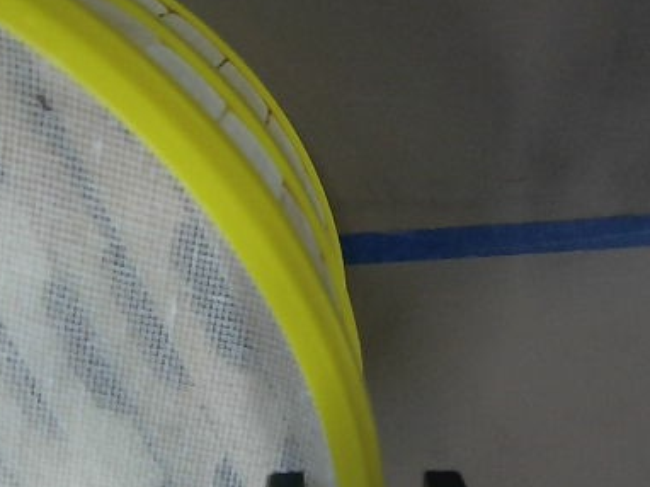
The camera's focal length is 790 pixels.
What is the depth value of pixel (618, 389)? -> That's 0.255 meters.
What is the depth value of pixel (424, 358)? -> That's 0.249 meters.
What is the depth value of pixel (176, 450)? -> That's 0.174 meters.
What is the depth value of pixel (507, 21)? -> That's 0.222 meters.
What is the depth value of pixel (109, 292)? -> That's 0.167 meters.
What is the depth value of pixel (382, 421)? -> That's 0.255 meters.
